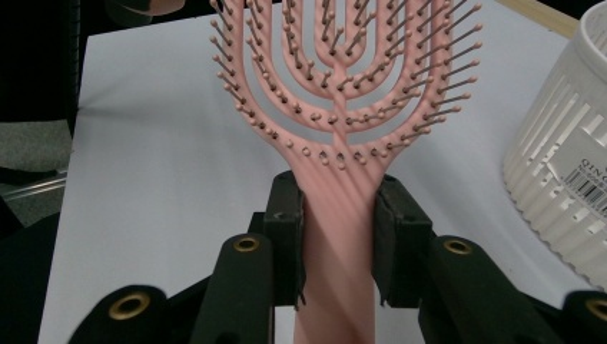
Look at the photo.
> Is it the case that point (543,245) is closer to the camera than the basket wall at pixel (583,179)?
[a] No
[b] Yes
[a]
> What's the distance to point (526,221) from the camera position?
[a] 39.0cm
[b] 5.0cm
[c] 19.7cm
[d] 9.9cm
[c]
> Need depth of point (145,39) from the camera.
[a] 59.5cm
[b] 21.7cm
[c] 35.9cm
[c]
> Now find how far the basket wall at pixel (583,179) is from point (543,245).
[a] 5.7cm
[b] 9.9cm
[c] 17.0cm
[a]
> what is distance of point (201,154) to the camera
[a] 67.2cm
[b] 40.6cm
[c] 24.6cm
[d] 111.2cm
[c]
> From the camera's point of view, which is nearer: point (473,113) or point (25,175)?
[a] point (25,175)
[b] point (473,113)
[b]
